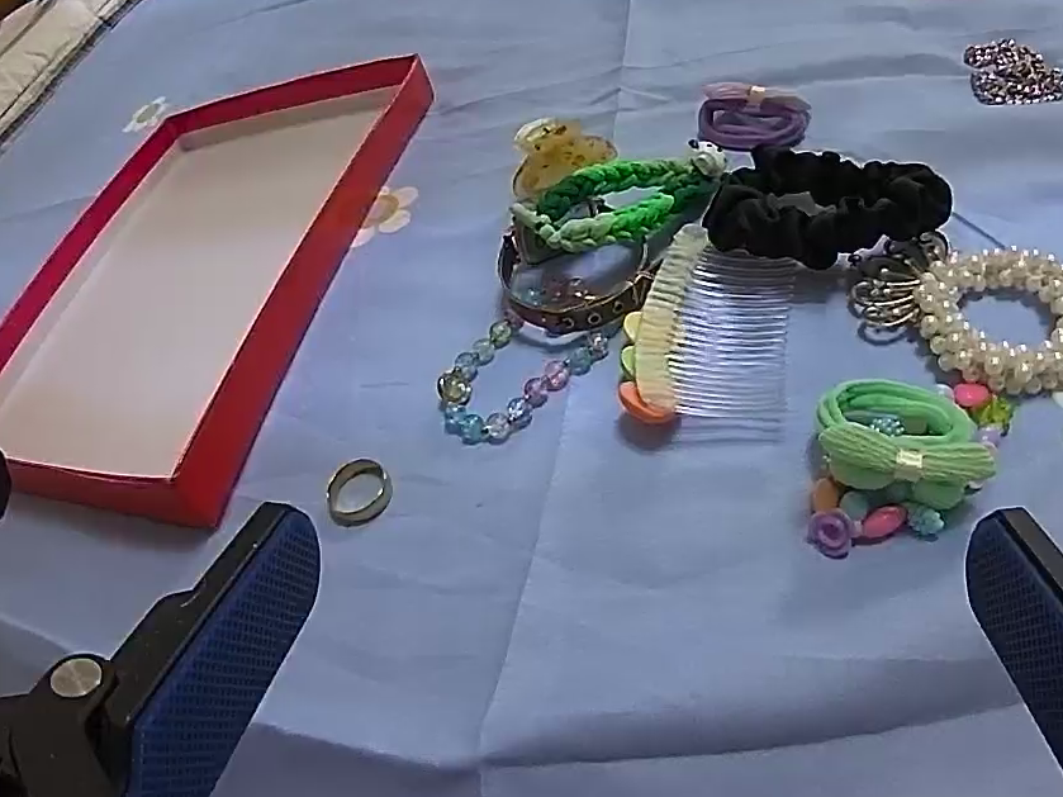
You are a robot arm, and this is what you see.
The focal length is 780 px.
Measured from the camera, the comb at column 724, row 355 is 10in away.
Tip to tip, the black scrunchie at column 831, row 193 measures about 3in.
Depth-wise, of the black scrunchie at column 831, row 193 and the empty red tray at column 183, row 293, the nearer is the black scrunchie.
